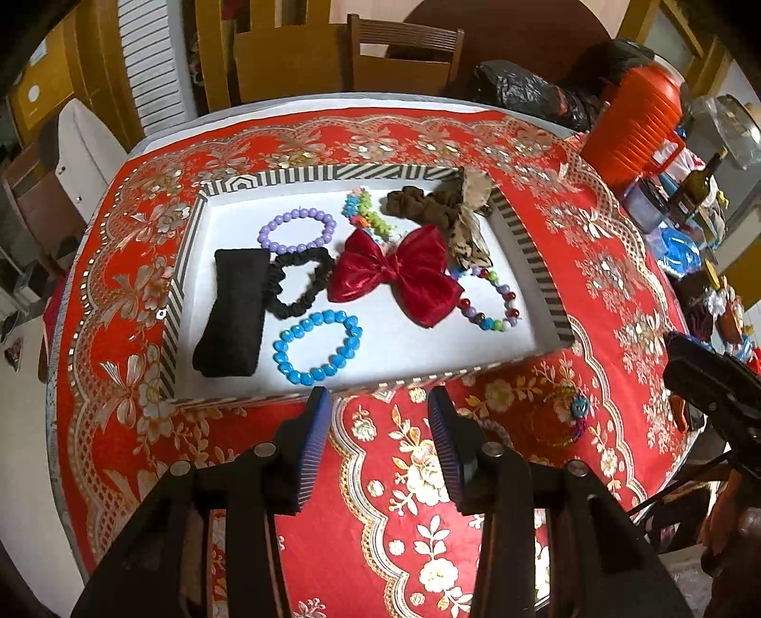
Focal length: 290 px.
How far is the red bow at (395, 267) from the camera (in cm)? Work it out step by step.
Actual size: about 10.3 cm
Opposite edges: (342, 252), (460, 285)
Size in pixels = sqrt((460 - 342)^2 + (285 - 252)^2) = 123 px
Distance from the camera = focal length * actual size / size in pixels = 290 * 10.3 / 123 = 24.3 cm
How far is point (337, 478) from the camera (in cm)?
18.0
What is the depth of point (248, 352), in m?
0.187
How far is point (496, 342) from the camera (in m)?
0.242
